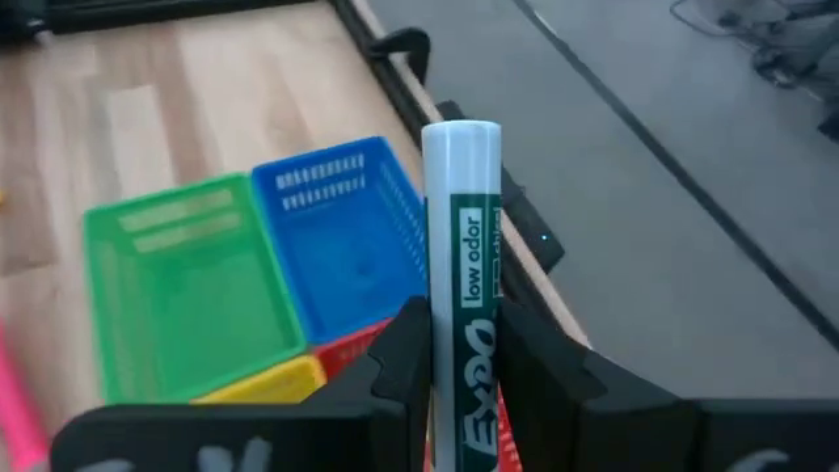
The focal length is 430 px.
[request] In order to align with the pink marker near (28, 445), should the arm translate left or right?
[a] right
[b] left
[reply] [b]
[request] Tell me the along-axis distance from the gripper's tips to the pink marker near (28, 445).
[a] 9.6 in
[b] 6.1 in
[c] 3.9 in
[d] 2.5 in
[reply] [c]
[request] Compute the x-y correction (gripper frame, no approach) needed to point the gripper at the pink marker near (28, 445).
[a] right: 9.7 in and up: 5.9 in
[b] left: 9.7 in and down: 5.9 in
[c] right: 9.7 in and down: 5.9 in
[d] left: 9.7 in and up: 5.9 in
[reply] [b]
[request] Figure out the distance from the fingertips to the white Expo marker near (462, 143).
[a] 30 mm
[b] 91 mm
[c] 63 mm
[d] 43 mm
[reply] [d]
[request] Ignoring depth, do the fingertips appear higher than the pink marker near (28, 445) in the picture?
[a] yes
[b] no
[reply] [a]
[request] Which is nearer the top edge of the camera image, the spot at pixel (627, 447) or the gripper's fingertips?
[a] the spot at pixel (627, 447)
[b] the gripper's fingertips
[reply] [b]
